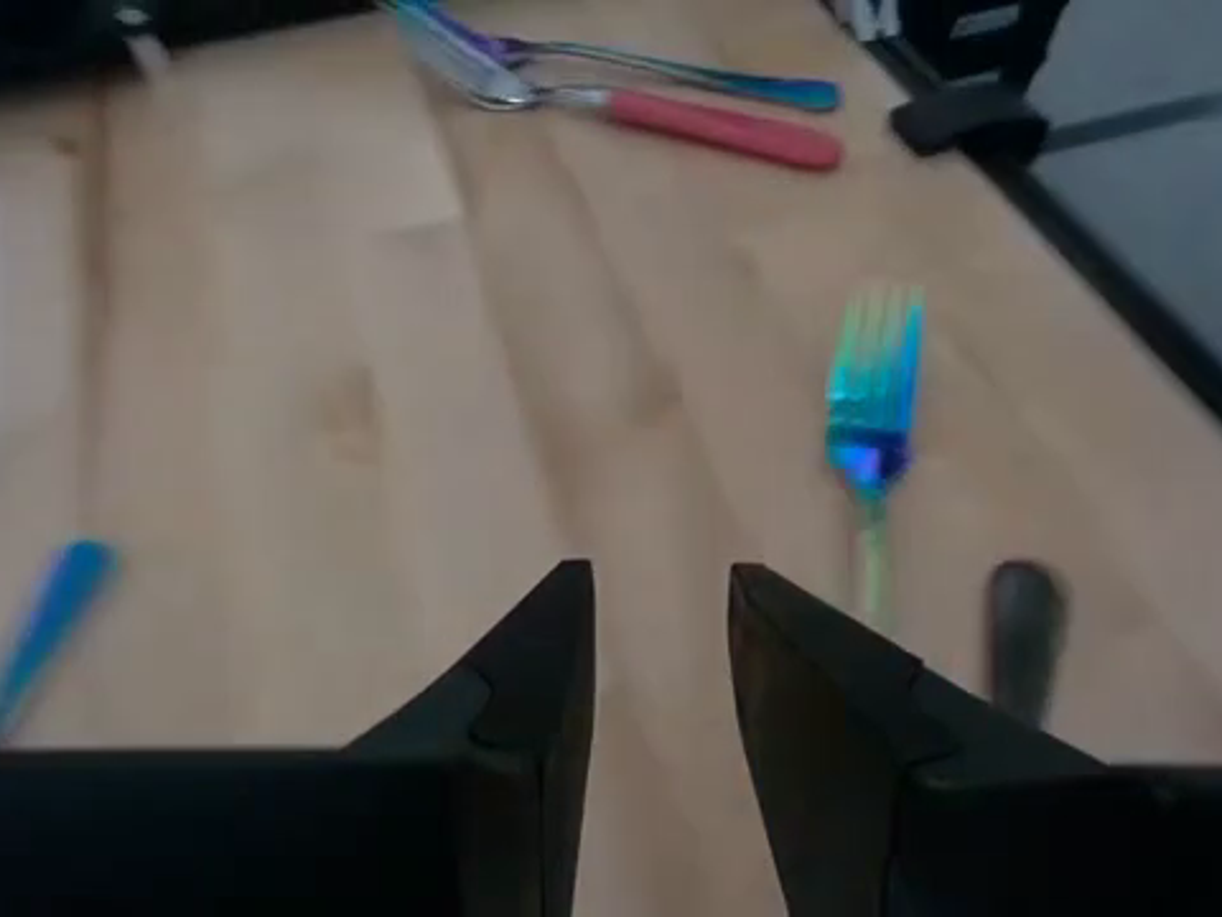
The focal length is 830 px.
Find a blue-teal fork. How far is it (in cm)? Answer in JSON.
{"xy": [882, 334], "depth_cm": 27.1}
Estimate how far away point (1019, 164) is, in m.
0.322
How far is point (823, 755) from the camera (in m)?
0.076
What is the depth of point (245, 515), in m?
0.243
